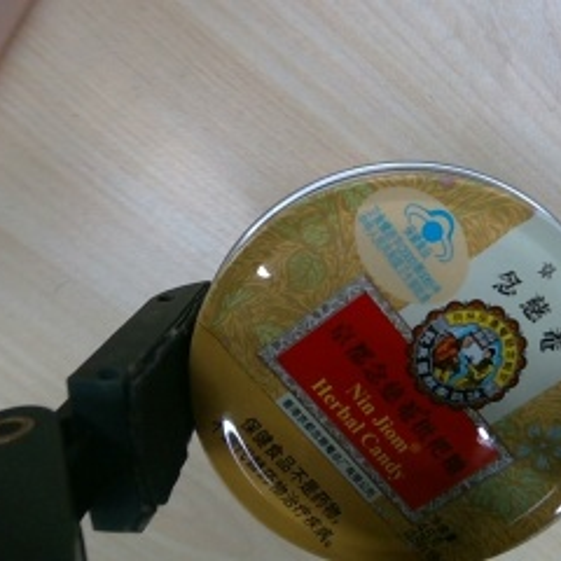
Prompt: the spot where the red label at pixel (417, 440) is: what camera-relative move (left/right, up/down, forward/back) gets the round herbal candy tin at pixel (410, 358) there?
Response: Right 0.1 centimetres / down 1.2 centimetres / forward 0.3 centimetres

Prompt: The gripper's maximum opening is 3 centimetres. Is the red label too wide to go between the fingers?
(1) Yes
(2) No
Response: (2)

